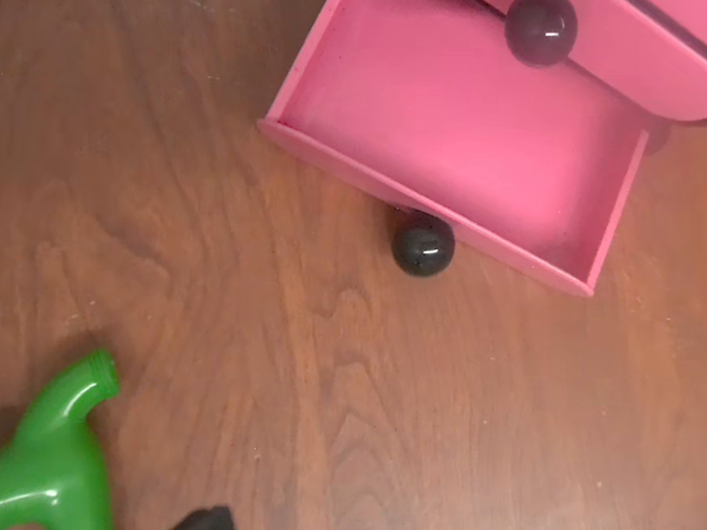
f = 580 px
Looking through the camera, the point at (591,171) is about 301 mm away.
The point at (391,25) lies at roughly 302 mm from the camera.
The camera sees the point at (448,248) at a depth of 276 mm.
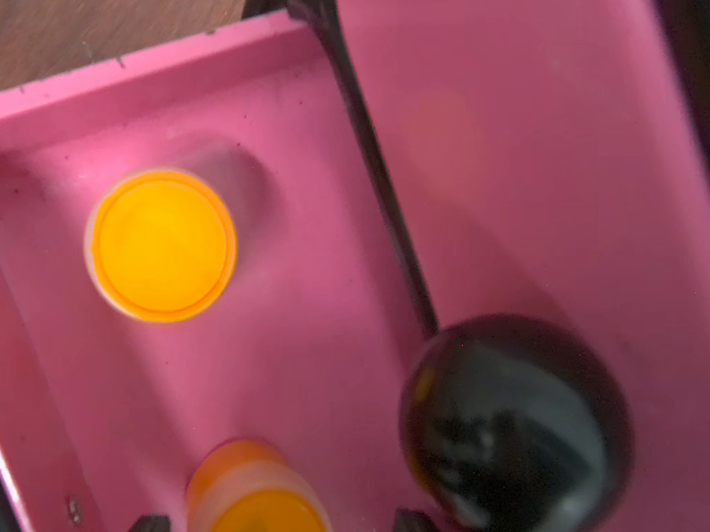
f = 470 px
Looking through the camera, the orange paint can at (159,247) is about 100 mm away.
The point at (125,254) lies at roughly 98 mm from the camera.
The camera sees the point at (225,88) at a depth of 126 mm.
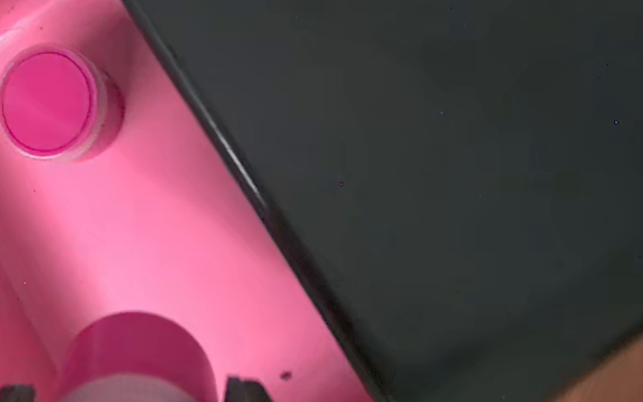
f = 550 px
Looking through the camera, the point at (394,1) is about 150 mm away.
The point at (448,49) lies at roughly 153 mm from the camera.
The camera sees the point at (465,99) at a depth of 153 mm.
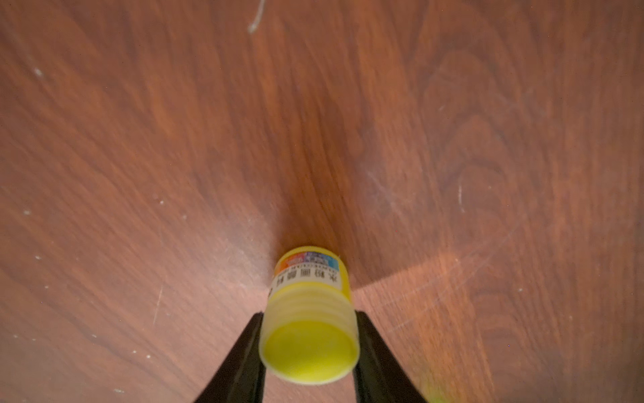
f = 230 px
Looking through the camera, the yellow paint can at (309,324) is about 68 mm away.
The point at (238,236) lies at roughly 94 mm from the camera.
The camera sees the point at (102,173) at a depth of 85 mm.
